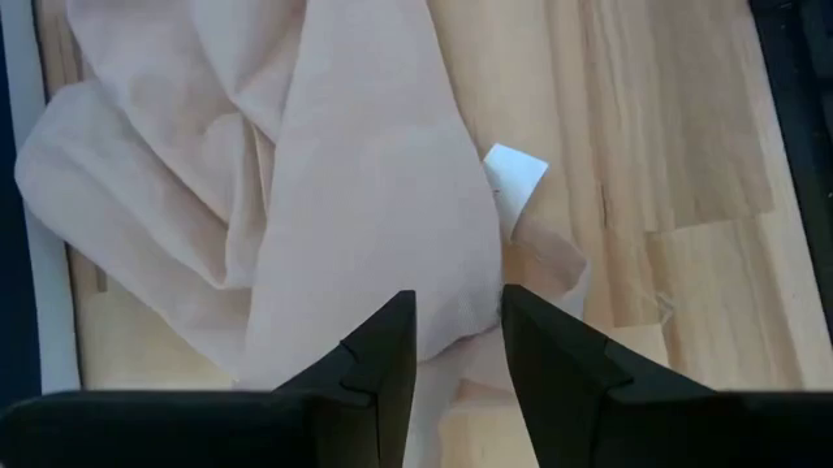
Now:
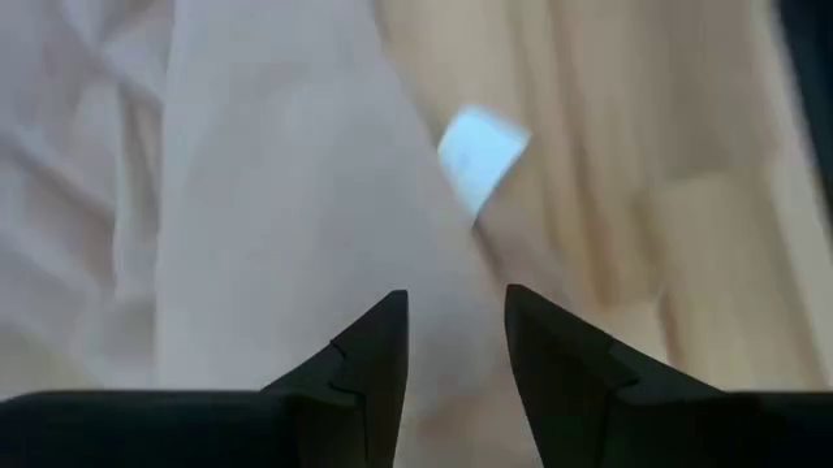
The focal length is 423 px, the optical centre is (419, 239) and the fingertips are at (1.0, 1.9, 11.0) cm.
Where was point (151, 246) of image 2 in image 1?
[257, 240]
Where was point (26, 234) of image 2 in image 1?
[160, 227]
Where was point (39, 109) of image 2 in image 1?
[178, 134]
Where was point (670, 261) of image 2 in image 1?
[678, 290]
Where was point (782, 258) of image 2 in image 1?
[774, 294]
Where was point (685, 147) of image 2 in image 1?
[694, 196]
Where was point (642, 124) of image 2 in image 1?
[659, 174]
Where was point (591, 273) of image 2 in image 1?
[608, 296]
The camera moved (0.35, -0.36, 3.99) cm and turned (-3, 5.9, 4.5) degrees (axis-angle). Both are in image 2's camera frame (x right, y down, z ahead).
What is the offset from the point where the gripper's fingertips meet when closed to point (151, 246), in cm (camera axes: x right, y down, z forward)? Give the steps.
Match in image 1: (257, 240)
Lens distortion: small
With the camera's turn undone = (257, 240) rotated by (3, -5.9, -4.5) degrees = (204, 232)
Parallax in x = 204 - 151 = 53 px
Pixels from centre = 204 - 419 = -215 px
Depth = (focal length * move right - pixels from centre * move ahead) / parallax = (423 * 0.35 - (-215) * 3.99) / 53 = (148.05 - (-857.85)) / 53 = 1005.9 / 53 = 19.0 cm
Right of the camera = (x - centre x) * depth / focal length = (151 - 419) * 19.0 / 423 = -12.0 cm
Down from the camera = (y - centre y) * depth / focal length = (246 - 239) * 19.0 / 423 = 0.3 cm
Offset = (right, down, depth) - fingertips = (-12.0, 0.3, 19.0) - (1.0, 1.9, 11.0) = (-13.0, -1.6, 8.0) cm
Between the fingers? no
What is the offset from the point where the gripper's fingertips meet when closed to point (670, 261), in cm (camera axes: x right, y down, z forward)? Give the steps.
Match in image 1: (678, 290)
Lens distortion: small
With the camera's turn undone = (678, 290) rotated by (3, -5.9, -4.5) degrees = (623, 248)
Parallax in x = 623 - 670 = -47 px
Pixels from centre = 623 - 419 = 204 px
Depth = (focal length * move right - pixels from centre * move ahead) / parallax = (423 * 0.35 - 204 * 3.99) / (-47) = (148.05 - 813.96) / (-47) = -665.91 / (-47) = 14.2 cm
Right of the camera = (x - centre x) * depth / focal length = (670 - 419) * 14.2 / 423 = 8.4 cm
Down from the camera = (y - centre y) * depth / focal length = (261 - 239) * 14.2 / 423 = 0.7 cm
Offset = (right, down, depth) - fingertips = (8.4, 0.7, 14.2) - (1.0, 1.9, 11.0) = (7.4, -1.2, 3.2) cm
Between the fingers? no
